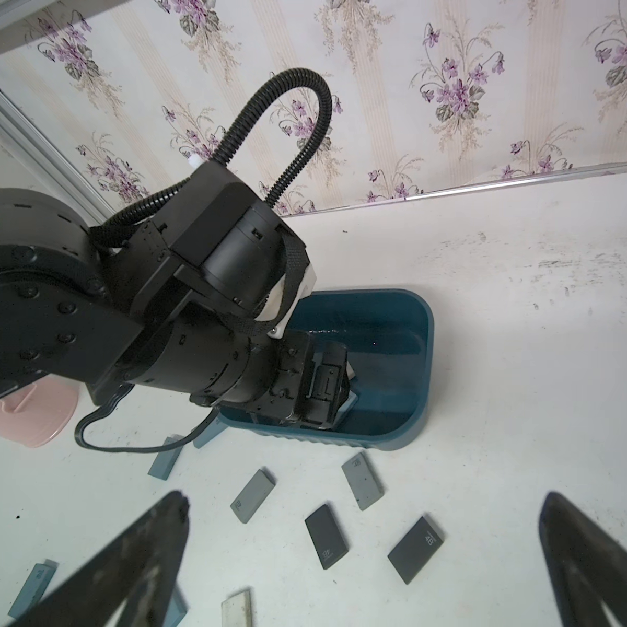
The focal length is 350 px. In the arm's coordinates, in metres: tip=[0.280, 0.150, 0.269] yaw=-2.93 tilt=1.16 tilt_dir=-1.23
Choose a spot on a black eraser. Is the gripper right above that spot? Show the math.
Black eraser: pixel (421, 543)
Where the gripper would land: (453, 583)
Gap right in the image ≈ -0.022 m
Gap up in the image ≈ 0.027 m
Image right, in the arm's axes = (cos(yaw), sin(yaw)) = (cos(-2.93), sin(-2.93)) = (-0.978, -0.210)
Image up, in the arm's axes = (-sin(yaw), cos(yaw)) = (0.210, -0.978)
Move = gap right × image right + gap up × image up = -0.022 × (-0.978, -0.210) + 0.027 × (0.210, -0.978) = (0.027, -0.022) m
Target = tip + move = (0.280, 0.150) + (0.027, -0.022) = (0.307, 0.128) m
Length of the move = √(0.027² + (-0.022)²) = 0.035 m
Lined up (within 0.02 m)? 0.035 ≥ 0.02, so no
